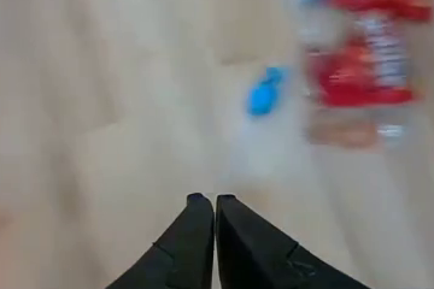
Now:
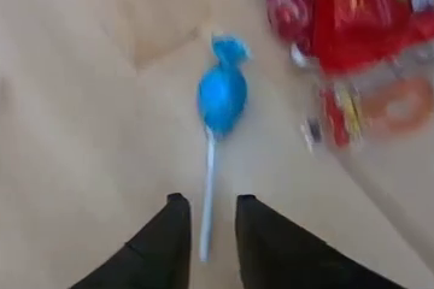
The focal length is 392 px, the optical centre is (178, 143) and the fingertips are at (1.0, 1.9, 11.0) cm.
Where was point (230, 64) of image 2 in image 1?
[273, 84]
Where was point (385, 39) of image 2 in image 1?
[359, 96]
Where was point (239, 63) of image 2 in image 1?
[278, 84]
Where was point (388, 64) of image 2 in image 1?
[357, 110]
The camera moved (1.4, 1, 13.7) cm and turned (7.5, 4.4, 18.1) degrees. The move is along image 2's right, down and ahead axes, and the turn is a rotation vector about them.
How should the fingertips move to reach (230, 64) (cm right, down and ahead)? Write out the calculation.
In image 1: (273, 84)
Lens distortion: small
Corrected for the turn = (273, 84) rotated by (-7.5, -4.4, -18.1) degrees = (227, 114)
Shift in y = 114 - 64 = 50 px
Pixels from centre = 114 - 143 = -29 px
Depth = (focal length · move down - pixels from centre · move ahead) / shift = (392 · 1 - (-29) · 13.7) / 50 = (392 - (-397.3)) / 50 = 789.3 / 50 = 15.8 cm
Right of the camera = (x - centre x) · depth / focal length = (230 - 178) · 15.8 / 392 = 2.1 cm
Down from the camera = (y - centre y) · depth / focal length = (64 - 143) · 15.8 / 392 = -3.2 cm
From the fingertips = (right, down, depth) - fingertips = (2.1, -3.2, 15.8) - (1.0, 1.9, 11.0) = (1.1, -5.1, 4.8) cm
Between the fingers? no
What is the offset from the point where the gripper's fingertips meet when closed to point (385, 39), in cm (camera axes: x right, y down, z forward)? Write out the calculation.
In image 1: (359, 96)
Lens distortion: small
Corrected for the turn = (359, 96) rotated by (-7.5, -4.4, -18.1) degrees = (307, 101)
Shift in x = 307 - 385 = -78 px
Pixels from centre = 307 - 178 = 129 px
Depth = (focal length · move right - pixels from centre · move ahead) / shift = (392 · 1.4 - 129 · 13.7) / (-78) = (548.8 - 1767.3) / (-78) = -1218.5 / (-78) = 15.6 cm
Right of the camera = (x - centre x) · depth / focal length = (385 - 178) · 15.6 / 392 = 8.2 cm
Down from the camera = (y - centre y) · depth / focal length = (39 - 143) · 15.6 / 392 = -4.1 cm
From the fingertips = (right, down, depth) - fingertips = (8.2, -4.1, 15.6) - (1.0, 1.9, 11.0) = (7.2, -6.0, 4.6) cm
Between the fingers? no
